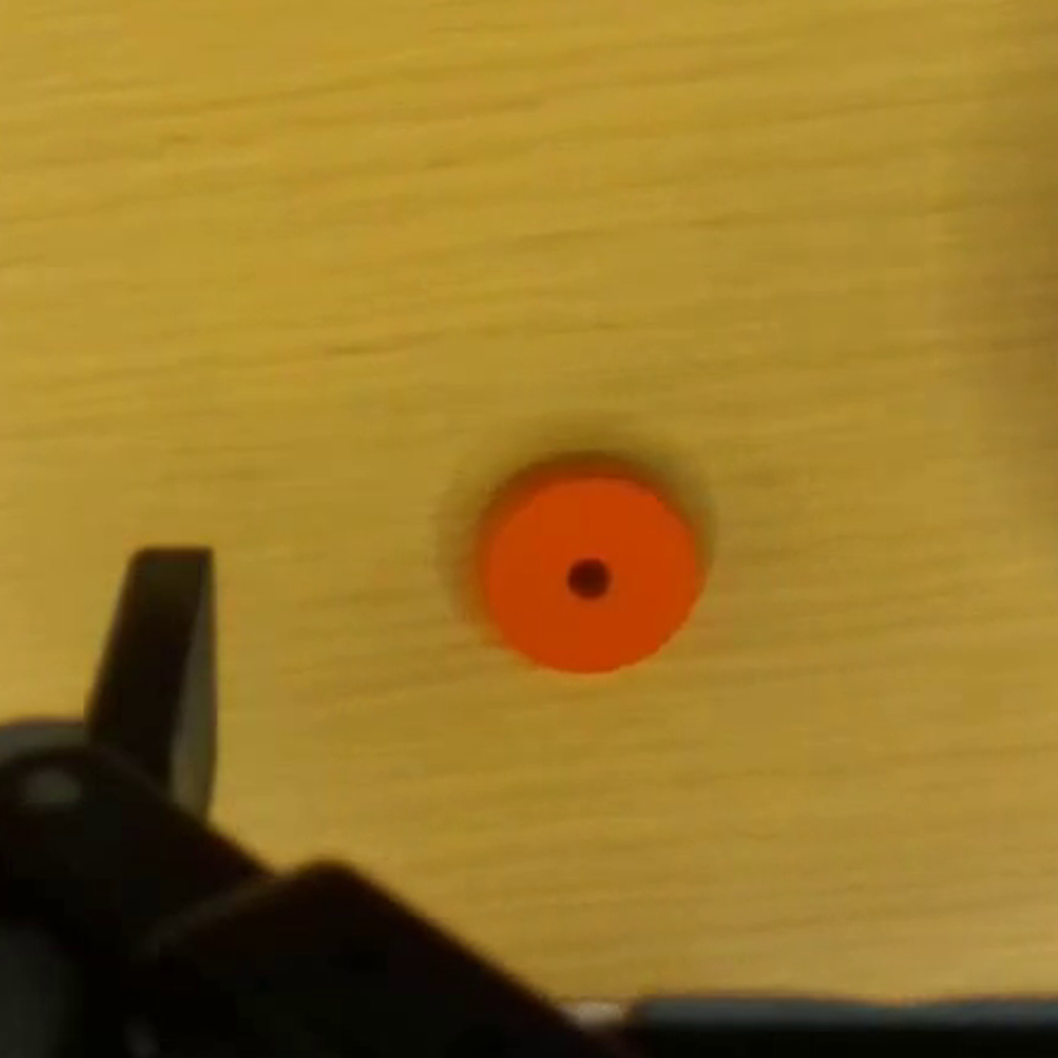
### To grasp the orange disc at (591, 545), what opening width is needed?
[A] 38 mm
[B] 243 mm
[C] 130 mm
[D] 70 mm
[A]

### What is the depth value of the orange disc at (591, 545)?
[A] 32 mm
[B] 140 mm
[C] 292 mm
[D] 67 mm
[C]

